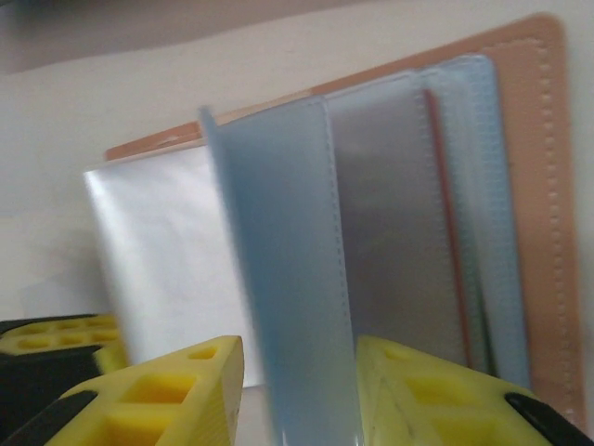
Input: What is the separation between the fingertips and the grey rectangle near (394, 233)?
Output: 4.2 cm
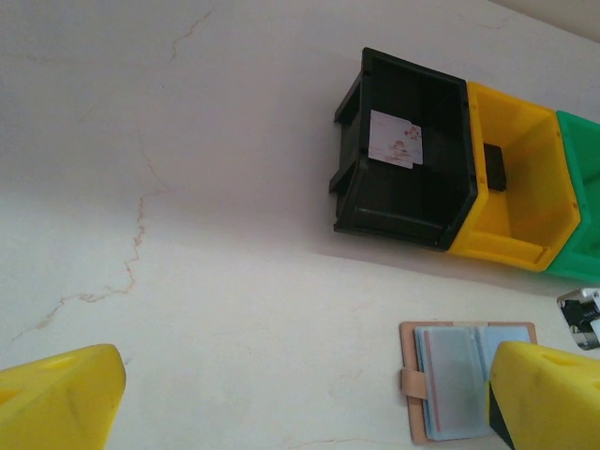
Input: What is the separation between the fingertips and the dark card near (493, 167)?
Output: 44.2 cm
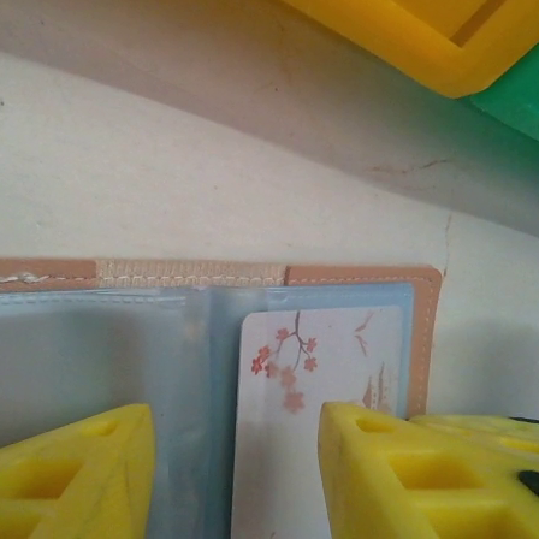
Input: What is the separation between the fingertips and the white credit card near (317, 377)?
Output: 3.4 cm
